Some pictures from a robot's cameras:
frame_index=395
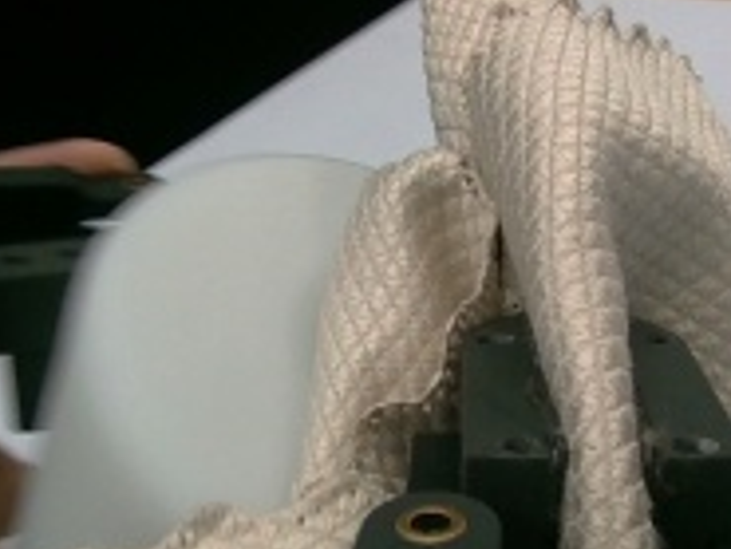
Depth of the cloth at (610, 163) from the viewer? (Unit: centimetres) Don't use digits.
Ten centimetres.

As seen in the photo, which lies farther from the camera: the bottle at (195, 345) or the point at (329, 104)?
The point at (329, 104).

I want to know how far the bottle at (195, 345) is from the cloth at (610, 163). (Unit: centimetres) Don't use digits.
Six centimetres.

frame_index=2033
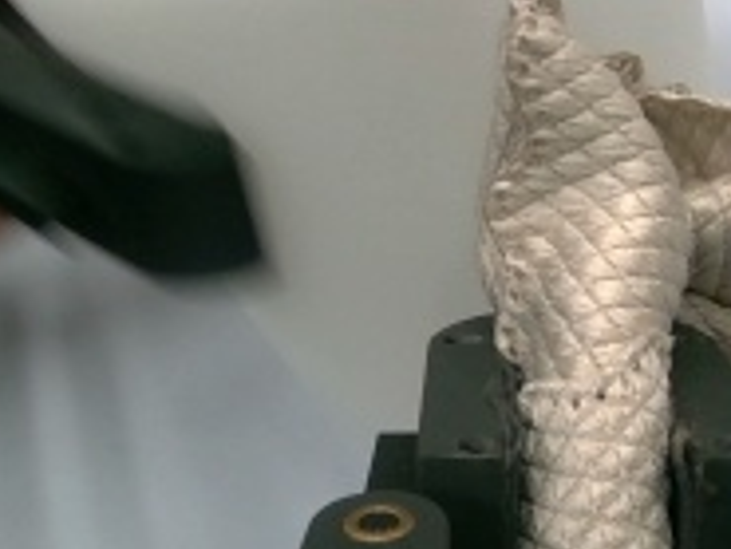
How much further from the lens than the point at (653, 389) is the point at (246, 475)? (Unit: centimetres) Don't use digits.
Twelve centimetres.

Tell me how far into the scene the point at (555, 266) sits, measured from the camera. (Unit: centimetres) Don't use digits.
Nine centimetres.

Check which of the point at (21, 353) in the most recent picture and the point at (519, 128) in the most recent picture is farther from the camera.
The point at (21, 353) in the most recent picture.

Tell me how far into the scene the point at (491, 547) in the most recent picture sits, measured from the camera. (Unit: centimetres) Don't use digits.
Eight centimetres.

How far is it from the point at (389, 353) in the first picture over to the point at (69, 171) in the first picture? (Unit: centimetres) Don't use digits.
Twelve centimetres.

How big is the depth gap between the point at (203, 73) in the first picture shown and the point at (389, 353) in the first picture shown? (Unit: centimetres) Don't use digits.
Eighty-one centimetres.

